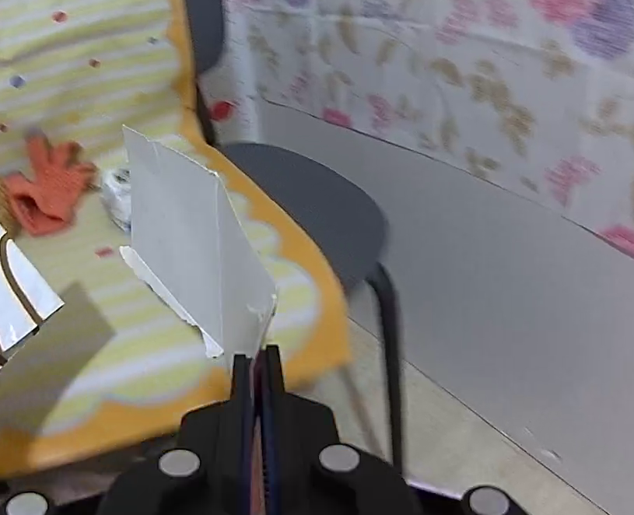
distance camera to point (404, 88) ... 631 millimetres.
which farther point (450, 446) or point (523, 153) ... Point (450, 446).
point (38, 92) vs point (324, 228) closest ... Point (324, 228).
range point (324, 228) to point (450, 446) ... 524 millimetres.
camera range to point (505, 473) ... 678 millimetres.
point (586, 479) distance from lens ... 605 millimetres.
